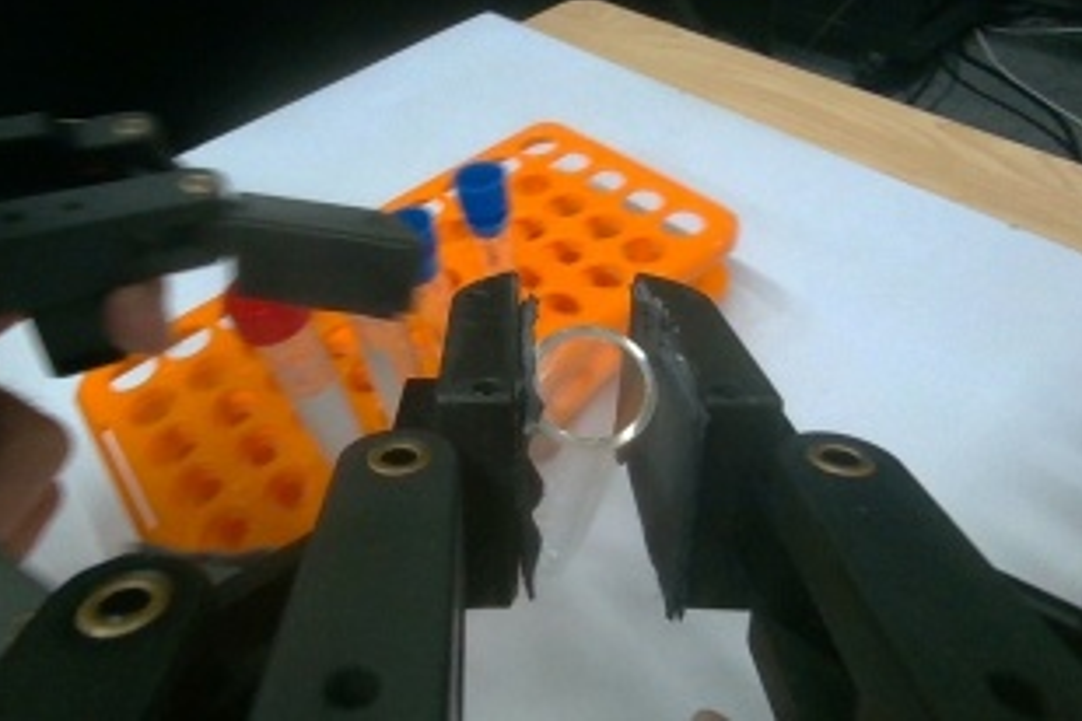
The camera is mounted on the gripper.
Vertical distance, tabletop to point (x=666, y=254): 4.8 centimetres
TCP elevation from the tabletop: 16.3 centimetres
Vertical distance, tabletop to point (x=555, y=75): 0.0 centimetres
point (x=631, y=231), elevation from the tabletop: 4.8 centimetres
